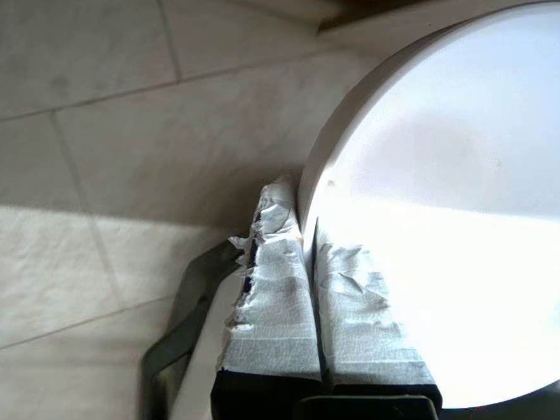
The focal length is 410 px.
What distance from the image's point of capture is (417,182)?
0.403 ft

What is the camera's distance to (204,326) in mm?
465

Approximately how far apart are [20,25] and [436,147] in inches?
23.69

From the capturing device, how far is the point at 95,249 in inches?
24.88

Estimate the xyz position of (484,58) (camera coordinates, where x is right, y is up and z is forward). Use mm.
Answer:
(48, 36, 98)

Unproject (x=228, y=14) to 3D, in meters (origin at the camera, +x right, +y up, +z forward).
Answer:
(-0.076, 0.285, 0.600)

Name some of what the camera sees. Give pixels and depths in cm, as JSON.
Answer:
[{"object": "dish", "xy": [484, 194], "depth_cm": 12.9}]

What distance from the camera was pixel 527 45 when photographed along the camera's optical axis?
0.10 m

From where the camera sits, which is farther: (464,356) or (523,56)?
(464,356)

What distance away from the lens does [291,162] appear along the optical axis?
692 millimetres

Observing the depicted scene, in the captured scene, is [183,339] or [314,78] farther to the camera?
[314,78]

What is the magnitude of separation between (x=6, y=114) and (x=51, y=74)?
0.266 ft

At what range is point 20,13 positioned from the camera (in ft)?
1.71

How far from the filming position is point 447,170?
0.402 ft

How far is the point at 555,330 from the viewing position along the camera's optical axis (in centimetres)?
13.0

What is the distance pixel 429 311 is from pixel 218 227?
0.57 meters

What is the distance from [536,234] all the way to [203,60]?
56.3 centimetres

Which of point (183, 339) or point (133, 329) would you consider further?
point (133, 329)
